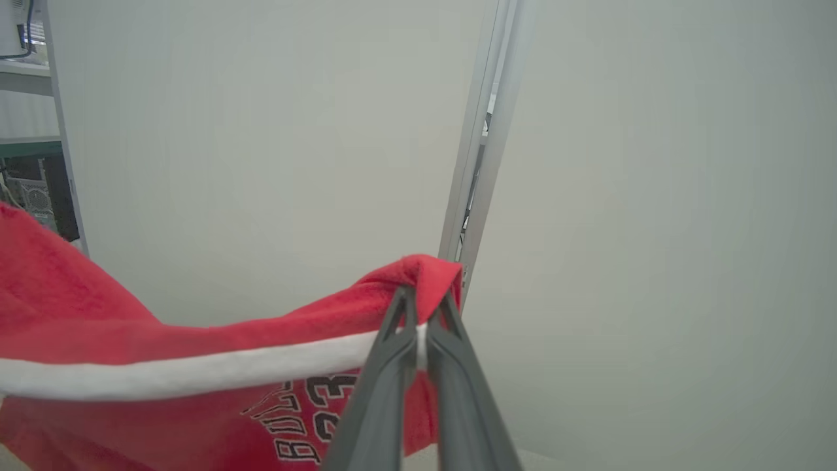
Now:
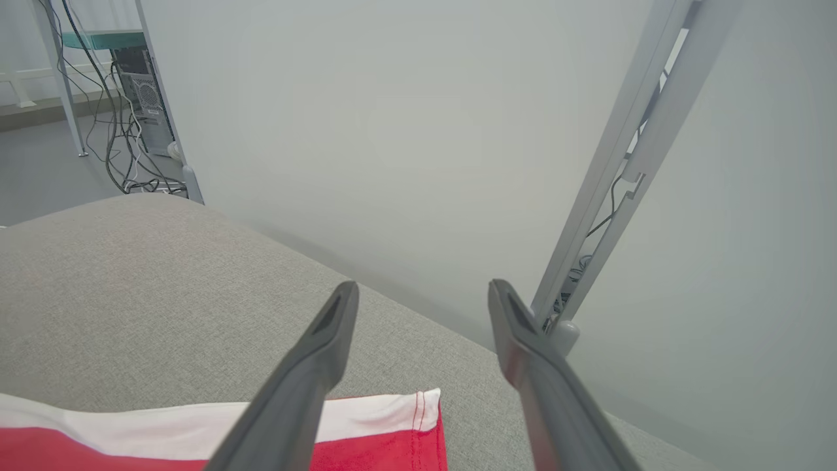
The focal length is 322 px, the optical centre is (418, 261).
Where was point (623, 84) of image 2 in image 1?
[442, 231]
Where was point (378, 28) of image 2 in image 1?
[287, 185]
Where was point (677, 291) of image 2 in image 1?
[497, 352]
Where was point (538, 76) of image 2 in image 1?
[395, 223]
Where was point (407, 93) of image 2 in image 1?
[309, 227]
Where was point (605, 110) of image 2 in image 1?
[436, 245]
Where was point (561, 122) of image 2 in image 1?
[412, 250]
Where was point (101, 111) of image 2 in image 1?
out of view
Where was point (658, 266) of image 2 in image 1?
[483, 337]
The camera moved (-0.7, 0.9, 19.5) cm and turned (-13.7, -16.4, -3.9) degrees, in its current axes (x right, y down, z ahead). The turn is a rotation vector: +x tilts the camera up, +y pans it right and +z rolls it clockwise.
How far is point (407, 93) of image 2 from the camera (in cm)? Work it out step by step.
Same point in image 1: (309, 227)
Lens distortion: small
Corrected for the turn = (309, 227) rotated by (13.7, 16.4, 3.9) degrees = (407, 145)
Parallax in y = 145 - 93 = 52 px
Pixels from centre = 145 - 261 = -116 px
Depth = (focal length * move down - pixels from centre * move ahead) / parallax = (322 * 0.9 - (-116) * 19.5) / 52 = (289.8 - (-2262)) / 52 = 2551.8 / 52 = 49.1 cm
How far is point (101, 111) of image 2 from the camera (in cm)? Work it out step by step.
Same point in image 1: out of view, so can't triangulate
Depth by eye: about 151.7 cm
